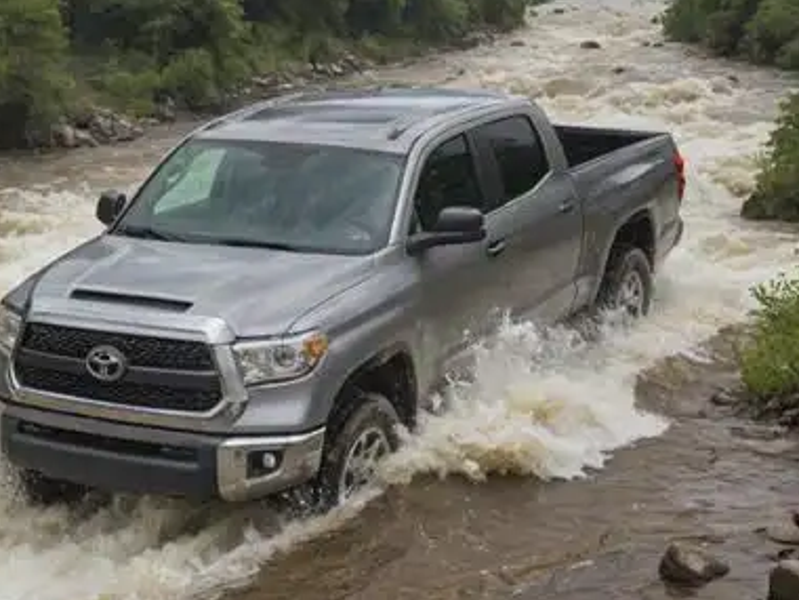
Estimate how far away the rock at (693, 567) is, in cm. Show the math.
Endpoints: (659, 558), (727, 573)
Actual size ~ 30.6 cm
Apparent size = sqrt((727 - 659)**2 + (573 - 558)**2) = 70 px
Focal length ~ 1360 px
Depth = focal length * actual size / apparent size = 1360 * 30.6 / 70 = 594.5 cm
